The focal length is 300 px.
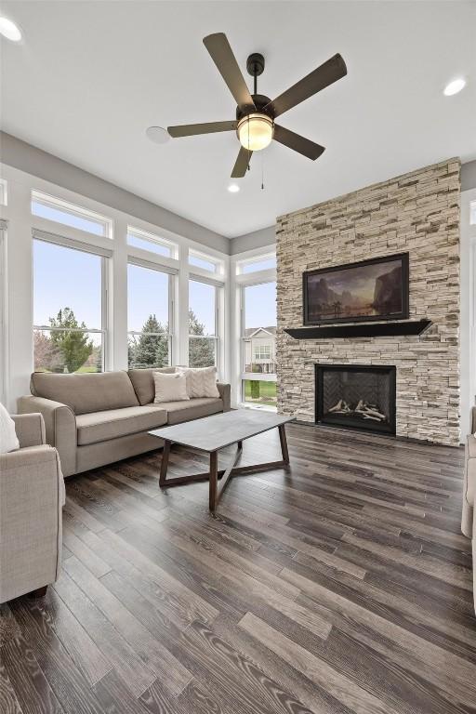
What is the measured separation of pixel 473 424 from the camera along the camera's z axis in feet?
7.03

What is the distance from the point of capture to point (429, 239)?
361 cm

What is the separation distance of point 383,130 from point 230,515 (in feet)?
12.1

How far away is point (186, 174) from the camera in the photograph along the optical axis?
3.69 metres

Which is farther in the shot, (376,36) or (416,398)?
(416,398)

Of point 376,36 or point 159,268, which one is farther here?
point 159,268

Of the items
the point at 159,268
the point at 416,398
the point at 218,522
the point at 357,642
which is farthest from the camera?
the point at 159,268

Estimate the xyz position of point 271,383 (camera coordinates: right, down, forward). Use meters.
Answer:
(0.60, 0.48, 5.54)

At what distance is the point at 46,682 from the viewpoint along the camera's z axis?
1.03 metres

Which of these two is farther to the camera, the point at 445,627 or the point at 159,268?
the point at 159,268

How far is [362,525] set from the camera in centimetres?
195

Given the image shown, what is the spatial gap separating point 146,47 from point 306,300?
331cm

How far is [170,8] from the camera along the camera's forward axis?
1.91 m

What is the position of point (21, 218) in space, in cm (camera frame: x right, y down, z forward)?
(-225, -145, 316)

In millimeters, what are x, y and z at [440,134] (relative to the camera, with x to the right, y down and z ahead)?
(2009, -2212, 3018)

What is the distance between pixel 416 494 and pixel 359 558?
1032 millimetres

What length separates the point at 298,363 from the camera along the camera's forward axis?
15.6ft

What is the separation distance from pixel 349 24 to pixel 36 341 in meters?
3.83

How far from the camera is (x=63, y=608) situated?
1331 mm

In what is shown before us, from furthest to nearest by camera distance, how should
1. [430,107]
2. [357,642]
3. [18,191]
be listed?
[18,191], [430,107], [357,642]

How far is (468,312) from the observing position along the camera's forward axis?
11.4ft

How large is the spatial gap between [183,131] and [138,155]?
1504 mm

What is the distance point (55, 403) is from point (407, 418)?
3.91 meters
